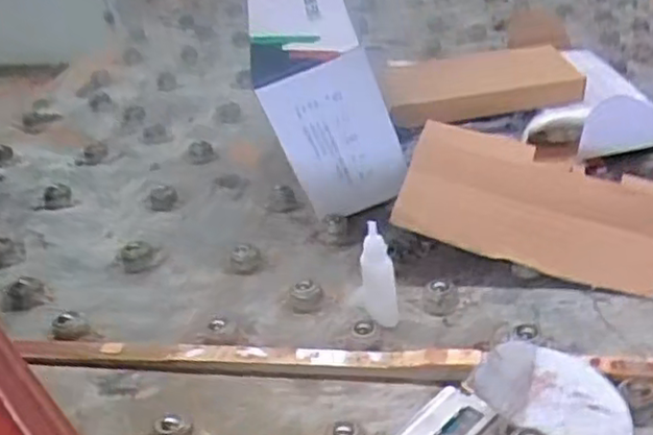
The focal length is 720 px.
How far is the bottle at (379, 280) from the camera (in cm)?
54.4
